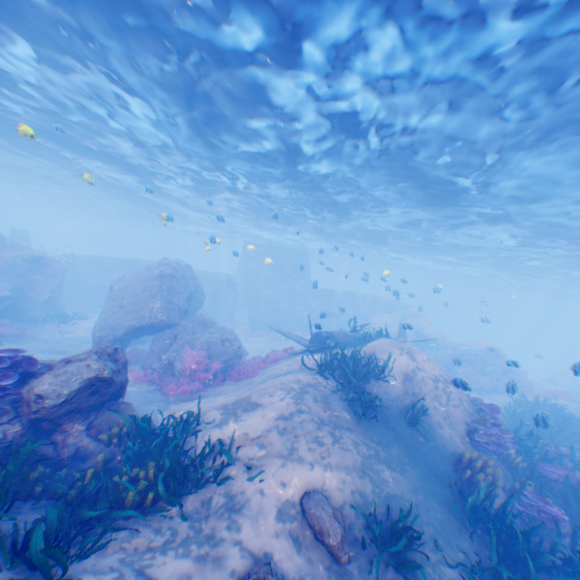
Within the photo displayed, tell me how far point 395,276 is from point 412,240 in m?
35.7

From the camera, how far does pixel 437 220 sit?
22.9 m

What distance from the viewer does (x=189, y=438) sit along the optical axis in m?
7.71

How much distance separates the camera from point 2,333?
14875mm

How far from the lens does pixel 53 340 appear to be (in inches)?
648

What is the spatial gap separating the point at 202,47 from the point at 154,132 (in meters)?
8.35

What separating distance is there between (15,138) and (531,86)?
30742 mm

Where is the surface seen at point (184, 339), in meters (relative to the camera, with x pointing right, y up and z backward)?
(-5.21, -2.44, -14.32)

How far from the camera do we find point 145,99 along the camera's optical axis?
13461 millimetres

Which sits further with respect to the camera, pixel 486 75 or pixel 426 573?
pixel 486 75

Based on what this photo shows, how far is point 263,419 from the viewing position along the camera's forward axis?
7859 mm

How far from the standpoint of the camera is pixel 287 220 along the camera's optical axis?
3142cm

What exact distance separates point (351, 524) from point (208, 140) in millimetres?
17881

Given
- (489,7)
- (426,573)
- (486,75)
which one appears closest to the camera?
(426,573)

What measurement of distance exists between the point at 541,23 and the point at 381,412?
37.6 ft

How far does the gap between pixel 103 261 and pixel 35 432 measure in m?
30.5

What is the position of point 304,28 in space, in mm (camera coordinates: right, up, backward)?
(410, 7635, -8469)

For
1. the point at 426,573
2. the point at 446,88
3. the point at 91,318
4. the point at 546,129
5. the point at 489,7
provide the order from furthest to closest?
the point at 91,318
the point at 546,129
the point at 446,88
the point at 489,7
the point at 426,573

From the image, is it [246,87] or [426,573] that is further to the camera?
[246,87]

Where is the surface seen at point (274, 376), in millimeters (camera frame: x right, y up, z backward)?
(-621, -3390, -11359)

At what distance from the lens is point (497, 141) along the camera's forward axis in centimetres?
1200

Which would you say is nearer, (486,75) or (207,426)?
(207,426)

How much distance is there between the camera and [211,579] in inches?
182
